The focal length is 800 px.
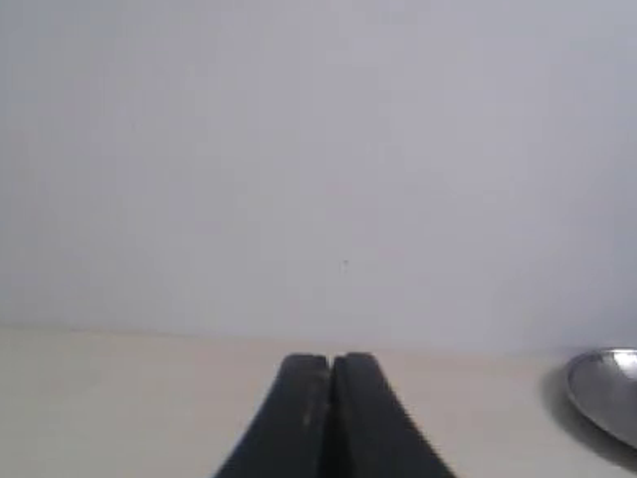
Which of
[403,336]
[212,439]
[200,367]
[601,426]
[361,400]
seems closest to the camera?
[361,400]

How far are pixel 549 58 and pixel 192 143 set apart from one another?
278 mm

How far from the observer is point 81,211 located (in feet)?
2.081

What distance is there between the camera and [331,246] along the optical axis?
0.658 meters

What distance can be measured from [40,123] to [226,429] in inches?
10.37

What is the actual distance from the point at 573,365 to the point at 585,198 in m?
0.140

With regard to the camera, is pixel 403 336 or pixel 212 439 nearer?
pixel 212 439

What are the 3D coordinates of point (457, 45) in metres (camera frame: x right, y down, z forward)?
(0.104, -0.145, 0.594)

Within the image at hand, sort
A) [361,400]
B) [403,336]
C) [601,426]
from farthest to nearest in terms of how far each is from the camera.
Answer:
[403,336], [601,426], [361,400]

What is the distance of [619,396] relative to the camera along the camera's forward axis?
0.653 m

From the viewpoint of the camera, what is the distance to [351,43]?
1.932 ft

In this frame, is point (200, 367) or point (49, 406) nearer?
point (49, 406)

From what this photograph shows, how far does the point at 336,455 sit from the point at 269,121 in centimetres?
52.5

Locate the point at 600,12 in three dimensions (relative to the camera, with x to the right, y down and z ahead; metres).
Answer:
(0.209, -0.168, 0.591)

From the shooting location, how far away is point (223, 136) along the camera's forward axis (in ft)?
2.013

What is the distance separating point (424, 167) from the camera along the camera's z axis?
2.077ft

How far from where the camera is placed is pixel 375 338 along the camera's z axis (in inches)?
27.47

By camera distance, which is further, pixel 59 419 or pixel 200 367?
pixel 200 367

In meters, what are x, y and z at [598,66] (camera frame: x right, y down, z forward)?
(0.212, -0.131, 0.607)

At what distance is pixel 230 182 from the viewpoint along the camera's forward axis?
2.066 ft

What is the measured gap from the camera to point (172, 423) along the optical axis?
56.9 centimetres

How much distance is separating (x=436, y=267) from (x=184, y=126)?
0.236 meters

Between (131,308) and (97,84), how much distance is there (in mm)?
190
